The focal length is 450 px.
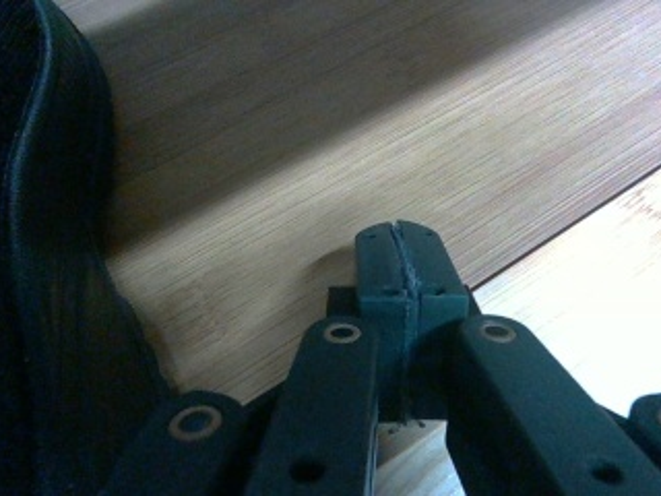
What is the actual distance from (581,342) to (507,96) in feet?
0.25

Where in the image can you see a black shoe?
[5,257]

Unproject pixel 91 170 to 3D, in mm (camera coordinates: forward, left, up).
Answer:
(129, 67, 22)

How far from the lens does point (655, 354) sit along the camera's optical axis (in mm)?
105

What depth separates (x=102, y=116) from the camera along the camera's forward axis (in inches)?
5.73

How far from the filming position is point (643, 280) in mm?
112

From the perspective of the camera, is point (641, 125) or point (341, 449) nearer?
point (341, 449)

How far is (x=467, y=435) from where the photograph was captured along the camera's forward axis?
69 millimetres

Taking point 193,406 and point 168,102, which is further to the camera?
point 168,102

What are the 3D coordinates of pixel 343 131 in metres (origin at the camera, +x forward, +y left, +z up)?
(0.137, -0.004, 0.036)

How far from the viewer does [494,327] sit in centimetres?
7.3

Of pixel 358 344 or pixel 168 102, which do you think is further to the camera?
pixel 168 102

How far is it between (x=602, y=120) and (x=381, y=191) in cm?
7.0

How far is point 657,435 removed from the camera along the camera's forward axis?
0.172 feet

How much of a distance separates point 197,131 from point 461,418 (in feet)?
0.38

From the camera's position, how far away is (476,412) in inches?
2.56

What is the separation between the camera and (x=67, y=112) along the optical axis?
105 mm
